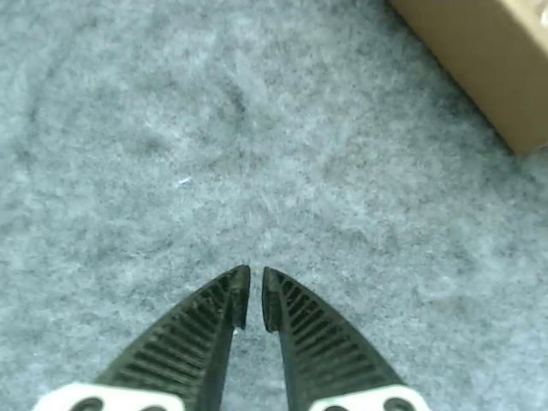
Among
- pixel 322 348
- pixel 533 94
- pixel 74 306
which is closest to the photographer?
pixel 322 348

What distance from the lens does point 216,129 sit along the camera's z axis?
0.150 metres

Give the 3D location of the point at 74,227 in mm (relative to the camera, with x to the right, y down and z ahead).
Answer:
(-79, 8, 146)

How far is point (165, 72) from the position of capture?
15.4 cm

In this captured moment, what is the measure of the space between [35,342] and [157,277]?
0.162 ft

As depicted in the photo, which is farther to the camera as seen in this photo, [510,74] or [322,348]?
[510,74]

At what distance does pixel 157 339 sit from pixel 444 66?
0.445 ft

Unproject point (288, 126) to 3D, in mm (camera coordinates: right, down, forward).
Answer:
(1, -31, 149)

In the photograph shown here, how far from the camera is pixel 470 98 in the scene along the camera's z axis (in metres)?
0.146

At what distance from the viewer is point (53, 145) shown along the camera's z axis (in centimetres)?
15.1

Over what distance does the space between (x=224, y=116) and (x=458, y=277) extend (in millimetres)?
105

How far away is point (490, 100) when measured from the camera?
136 mm

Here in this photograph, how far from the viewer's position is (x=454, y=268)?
13.8 centimetres

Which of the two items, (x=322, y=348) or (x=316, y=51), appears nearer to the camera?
(x=322, y=348)

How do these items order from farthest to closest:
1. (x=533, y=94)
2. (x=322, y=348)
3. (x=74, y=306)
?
(x=74, y=306) > (x=533, y=94) > (x=322, y=348)

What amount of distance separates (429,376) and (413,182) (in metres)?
0.068

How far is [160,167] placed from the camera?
0.487ft

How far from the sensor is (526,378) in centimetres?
13.2

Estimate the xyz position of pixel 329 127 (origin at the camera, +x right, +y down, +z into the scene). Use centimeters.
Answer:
(1.7, -3.0, 14.8)

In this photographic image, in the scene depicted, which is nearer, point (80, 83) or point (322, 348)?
point (322, 348)

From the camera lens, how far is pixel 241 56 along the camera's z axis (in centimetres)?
15.4

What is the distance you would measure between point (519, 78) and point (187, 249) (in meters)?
0.123

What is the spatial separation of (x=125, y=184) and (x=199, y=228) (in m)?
0.034
